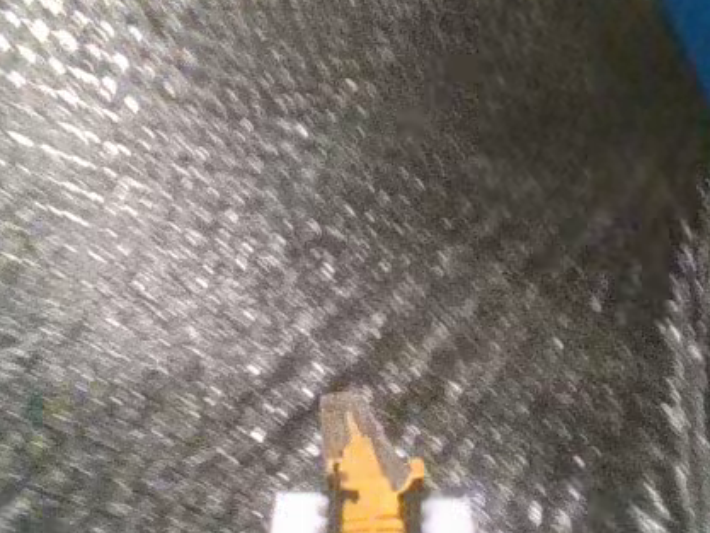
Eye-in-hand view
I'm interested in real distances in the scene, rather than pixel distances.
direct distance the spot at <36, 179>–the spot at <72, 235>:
21 mm.
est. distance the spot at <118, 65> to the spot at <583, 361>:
180 mm.
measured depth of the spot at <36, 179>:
330 mm.
